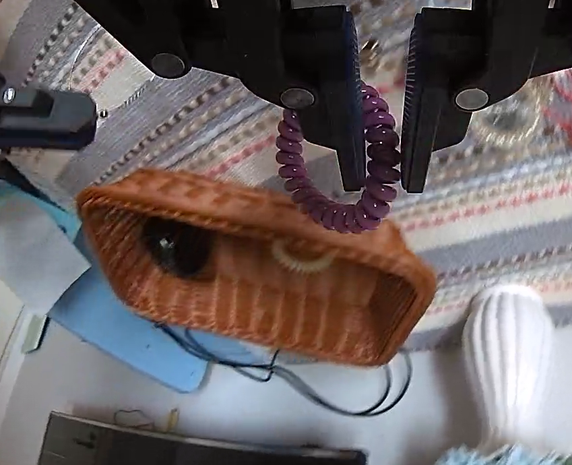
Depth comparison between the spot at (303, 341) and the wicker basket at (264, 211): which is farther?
The spot at (303, 341).

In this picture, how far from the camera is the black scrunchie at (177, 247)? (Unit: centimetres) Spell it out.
Thirty-five centimetres.

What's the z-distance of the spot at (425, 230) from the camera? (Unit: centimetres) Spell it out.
Thirty-three centimetres.

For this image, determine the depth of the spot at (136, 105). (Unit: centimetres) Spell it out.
Thirty-one centimetres.

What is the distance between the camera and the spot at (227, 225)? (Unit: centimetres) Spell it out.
Twenty-nine centimetres.

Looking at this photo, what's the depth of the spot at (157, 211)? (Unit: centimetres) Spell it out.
Twenty-nine centimetres.

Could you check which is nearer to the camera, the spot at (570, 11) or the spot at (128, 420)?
The spot at (570, 11).

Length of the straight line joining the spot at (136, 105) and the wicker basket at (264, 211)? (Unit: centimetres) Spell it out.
Fourteen centimetres.

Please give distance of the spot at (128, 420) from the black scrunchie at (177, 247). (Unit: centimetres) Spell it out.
Sixty-nine centimetres.

